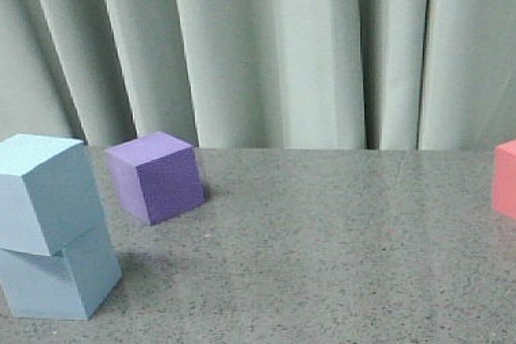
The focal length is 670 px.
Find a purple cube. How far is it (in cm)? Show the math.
Location: (153, 168)
Opposite edges: (143, 137), (170, 217)
Apparent size = sqrt((170 - 143)^2 + (217 - 137)^2) = 84 px
True size: about 8.0 cm
Distance = focal length * true size / apparent size = 670 * 8.0 / 84 = 63.8 cm
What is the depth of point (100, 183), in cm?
70.4
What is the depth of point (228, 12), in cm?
71.0
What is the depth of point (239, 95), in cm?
75.7
